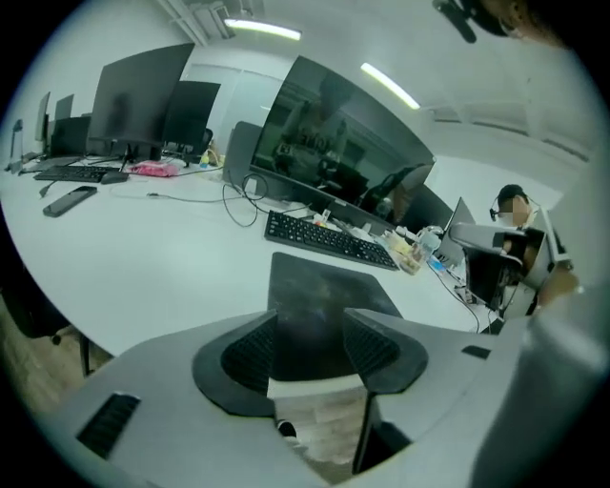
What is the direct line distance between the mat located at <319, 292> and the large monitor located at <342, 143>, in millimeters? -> 402 mm
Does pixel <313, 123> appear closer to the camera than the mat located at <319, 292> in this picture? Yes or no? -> No
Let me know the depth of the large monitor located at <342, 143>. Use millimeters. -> 365 mm
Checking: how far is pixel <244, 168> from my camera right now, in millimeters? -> 473 mm
